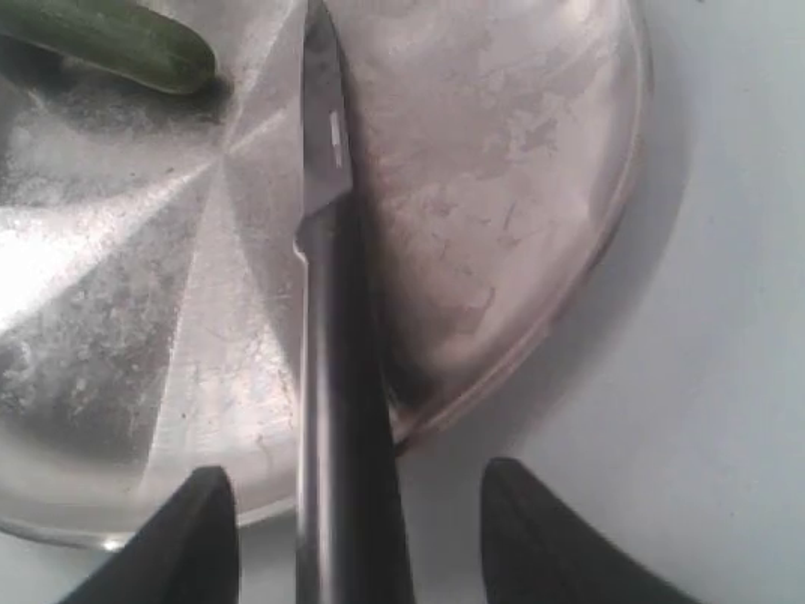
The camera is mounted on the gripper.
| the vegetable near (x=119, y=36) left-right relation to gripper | Left. |
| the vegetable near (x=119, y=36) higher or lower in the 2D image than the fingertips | Higher. |
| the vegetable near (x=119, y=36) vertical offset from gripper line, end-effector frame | Up by 78 mm. |
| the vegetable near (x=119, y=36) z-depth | 281 mm. |
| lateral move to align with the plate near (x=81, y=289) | Left by 85 mm. |
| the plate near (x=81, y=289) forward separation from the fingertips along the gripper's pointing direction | 135 mm. |
